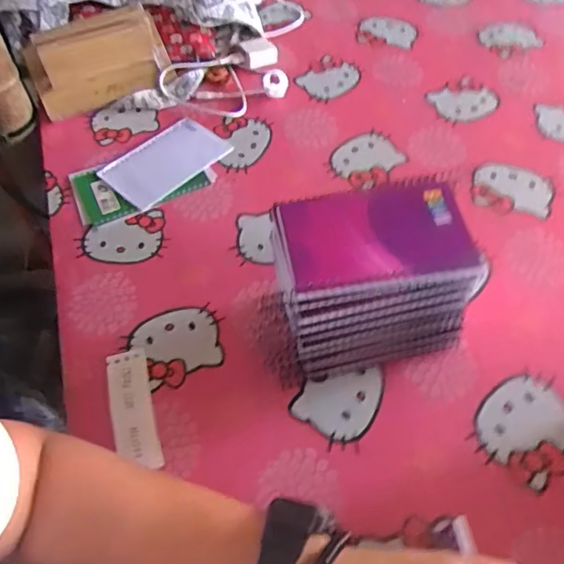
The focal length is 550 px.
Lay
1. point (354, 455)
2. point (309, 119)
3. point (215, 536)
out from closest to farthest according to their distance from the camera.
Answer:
point (215, 536) < point (354, 455) < point (309, 119)

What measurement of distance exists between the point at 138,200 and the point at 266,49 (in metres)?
0.28

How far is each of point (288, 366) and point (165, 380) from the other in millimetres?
106

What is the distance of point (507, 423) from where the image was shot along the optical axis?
0.42m

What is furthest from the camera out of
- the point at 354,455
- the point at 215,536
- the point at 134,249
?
the point at 134,249

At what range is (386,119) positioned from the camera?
0.64 metres

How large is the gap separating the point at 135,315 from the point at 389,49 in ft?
1.65

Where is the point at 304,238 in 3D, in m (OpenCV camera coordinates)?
(0.016, -0.031, 0.389)

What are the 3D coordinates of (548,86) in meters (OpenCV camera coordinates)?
(0.328, -0.240, 0.674)

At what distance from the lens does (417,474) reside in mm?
404

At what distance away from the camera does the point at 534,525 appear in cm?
38.1

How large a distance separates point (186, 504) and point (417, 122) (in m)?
0.49

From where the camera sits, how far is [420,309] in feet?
1.32

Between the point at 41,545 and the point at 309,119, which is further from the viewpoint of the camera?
the point at 309,119

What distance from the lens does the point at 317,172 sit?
59.3cm

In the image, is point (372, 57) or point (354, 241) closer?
point (354, 241)

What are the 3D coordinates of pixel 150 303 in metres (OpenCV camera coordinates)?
(-0.121, 0.020, 0.504)

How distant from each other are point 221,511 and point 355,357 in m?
0.17

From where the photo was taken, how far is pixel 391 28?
74.8cm

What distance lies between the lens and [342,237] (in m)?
0.38

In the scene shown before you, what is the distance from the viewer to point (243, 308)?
0.49 metres

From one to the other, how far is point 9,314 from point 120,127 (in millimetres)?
993

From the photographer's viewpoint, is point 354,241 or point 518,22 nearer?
point 354,241
